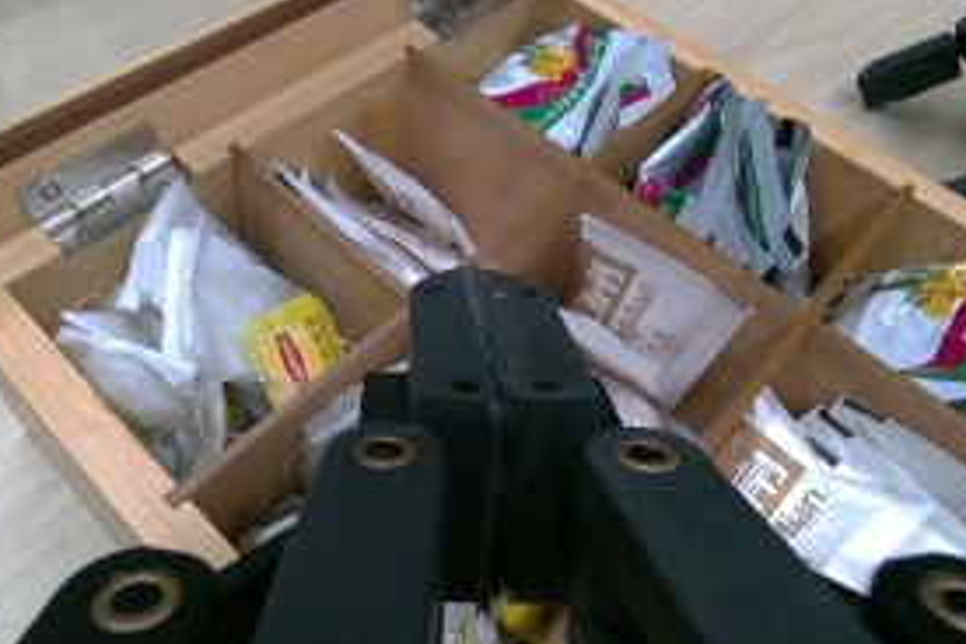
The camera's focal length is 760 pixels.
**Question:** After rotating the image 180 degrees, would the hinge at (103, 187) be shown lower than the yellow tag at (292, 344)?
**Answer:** yes

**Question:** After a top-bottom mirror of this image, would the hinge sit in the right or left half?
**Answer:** left

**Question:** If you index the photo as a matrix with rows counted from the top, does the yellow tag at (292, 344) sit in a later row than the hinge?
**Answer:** yes

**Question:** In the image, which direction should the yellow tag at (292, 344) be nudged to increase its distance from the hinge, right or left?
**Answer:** right

